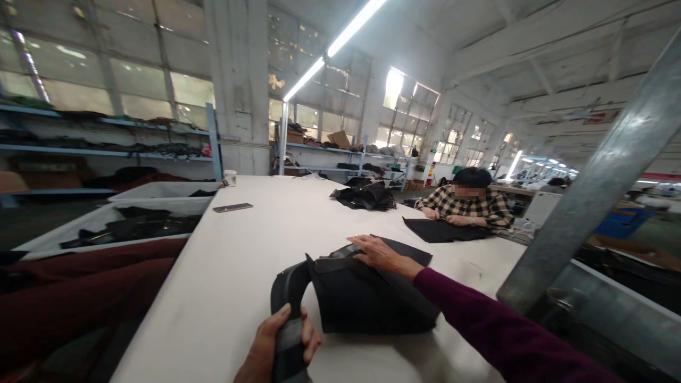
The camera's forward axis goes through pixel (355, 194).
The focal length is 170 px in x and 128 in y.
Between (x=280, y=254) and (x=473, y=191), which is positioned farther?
(x=473, y=191)

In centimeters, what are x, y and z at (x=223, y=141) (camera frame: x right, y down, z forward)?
(-255.7, -136.5, 320.6)

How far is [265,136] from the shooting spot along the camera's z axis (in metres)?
3.515

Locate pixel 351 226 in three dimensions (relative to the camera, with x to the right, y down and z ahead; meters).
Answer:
(-0.017, 0.207, 0.811)

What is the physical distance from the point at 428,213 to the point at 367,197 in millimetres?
412

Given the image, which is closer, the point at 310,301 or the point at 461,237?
the point at 310,301

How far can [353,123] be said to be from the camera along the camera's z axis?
4452 millimetres

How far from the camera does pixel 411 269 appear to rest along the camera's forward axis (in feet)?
1.022

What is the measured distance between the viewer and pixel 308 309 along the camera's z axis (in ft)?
0.870

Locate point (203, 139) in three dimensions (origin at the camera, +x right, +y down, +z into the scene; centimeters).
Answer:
(-311.2, -150.3, 338.6)

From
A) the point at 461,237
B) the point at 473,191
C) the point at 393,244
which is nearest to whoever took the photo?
the point at 393,244

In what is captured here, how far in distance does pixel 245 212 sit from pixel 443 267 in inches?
38.44

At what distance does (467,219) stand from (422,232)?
1.207 ft

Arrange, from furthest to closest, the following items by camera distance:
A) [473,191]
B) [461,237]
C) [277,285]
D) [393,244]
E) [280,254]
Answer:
1. [473,191]
2. [461,237]
3. [393,244]
4. [280,254]
5. [277,285]

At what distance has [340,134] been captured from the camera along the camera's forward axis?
12.149 ft

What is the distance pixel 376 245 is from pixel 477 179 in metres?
0.924

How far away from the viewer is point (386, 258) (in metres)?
0.338

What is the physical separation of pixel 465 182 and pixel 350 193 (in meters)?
0.716

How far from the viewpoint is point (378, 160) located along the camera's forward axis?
530.2 centimetres

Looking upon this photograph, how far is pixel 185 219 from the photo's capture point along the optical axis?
1203mm

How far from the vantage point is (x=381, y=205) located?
112.9cm

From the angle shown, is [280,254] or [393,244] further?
[393,244]

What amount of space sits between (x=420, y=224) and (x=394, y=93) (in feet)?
17.388
